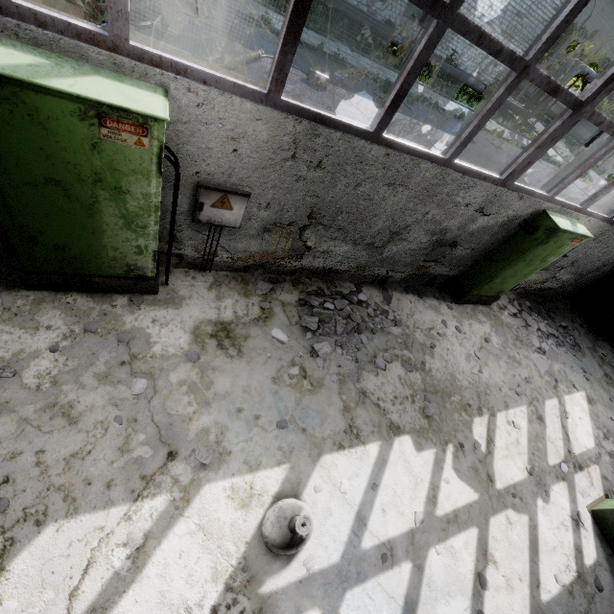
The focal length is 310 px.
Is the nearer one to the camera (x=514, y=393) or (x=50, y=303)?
(x=50, y=303)

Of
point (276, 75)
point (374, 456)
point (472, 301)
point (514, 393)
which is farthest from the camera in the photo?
point (472, 301)

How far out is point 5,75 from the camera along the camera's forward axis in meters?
2.03

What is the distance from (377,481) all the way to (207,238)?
13.3 feet

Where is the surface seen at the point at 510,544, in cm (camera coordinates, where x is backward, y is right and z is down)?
(-445, 296, 344)

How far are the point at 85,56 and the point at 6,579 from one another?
4203 mm

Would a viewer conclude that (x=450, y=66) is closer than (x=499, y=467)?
No

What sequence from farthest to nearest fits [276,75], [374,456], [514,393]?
[514,393], [374,456], [276,75]

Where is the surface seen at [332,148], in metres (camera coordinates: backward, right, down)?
(-3.62, 0.30, -1.87)

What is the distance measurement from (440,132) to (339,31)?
847 cm

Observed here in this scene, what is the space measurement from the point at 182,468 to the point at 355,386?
2.65 m

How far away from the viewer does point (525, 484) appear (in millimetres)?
5184

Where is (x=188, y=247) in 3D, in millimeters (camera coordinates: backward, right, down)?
(-4383, -1691, -856)

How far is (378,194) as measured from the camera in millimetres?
4418

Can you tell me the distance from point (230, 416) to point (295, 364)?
1219mm

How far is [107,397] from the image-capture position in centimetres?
341

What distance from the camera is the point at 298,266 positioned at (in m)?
5.40

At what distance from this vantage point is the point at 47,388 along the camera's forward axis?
323cm

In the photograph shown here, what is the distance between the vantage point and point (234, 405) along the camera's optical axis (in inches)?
155

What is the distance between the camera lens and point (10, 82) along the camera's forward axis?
2.08 meters

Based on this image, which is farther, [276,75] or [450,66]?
[450,66]

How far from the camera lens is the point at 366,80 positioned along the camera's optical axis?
15422mm

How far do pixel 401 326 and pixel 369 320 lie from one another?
765 millimetres
